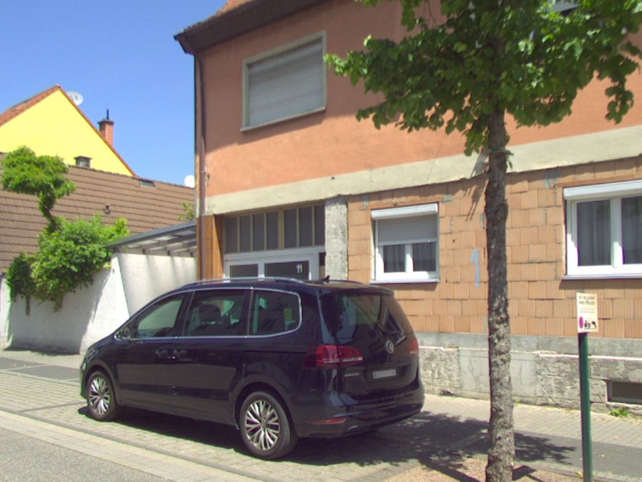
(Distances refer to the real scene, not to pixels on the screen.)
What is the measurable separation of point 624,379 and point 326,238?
5.20 meters

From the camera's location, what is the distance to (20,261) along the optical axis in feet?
58.8

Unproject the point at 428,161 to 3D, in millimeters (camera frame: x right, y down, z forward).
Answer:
(1684, -1200, 9890)

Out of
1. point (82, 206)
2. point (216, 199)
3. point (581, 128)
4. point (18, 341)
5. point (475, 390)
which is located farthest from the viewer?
point (82, 206)

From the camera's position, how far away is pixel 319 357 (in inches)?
211

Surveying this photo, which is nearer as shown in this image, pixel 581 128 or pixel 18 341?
pixel 581 128

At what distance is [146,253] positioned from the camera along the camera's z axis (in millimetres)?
16082

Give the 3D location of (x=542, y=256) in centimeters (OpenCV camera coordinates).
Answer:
(307, 22, 871)

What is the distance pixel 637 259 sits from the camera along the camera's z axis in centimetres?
831

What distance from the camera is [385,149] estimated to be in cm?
1043

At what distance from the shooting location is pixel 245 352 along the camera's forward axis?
5.96m

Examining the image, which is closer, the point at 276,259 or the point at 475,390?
the point at 475,390

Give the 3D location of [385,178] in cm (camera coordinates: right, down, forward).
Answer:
(105, -100, 1037)

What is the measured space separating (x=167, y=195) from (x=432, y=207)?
68.3 ft

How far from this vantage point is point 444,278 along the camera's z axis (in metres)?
9.59

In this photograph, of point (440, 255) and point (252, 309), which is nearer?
point (252, 309)

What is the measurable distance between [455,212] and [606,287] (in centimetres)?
241

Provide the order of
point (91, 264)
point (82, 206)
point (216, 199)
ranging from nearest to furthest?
point (216, 199)
point (91, 264)
point (82, 206)

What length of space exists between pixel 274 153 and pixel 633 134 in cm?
624

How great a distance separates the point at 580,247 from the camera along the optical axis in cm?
862

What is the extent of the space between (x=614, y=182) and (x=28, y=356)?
15356 millimetres

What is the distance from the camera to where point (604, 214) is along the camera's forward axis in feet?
28.3

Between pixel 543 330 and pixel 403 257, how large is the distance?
276 cm
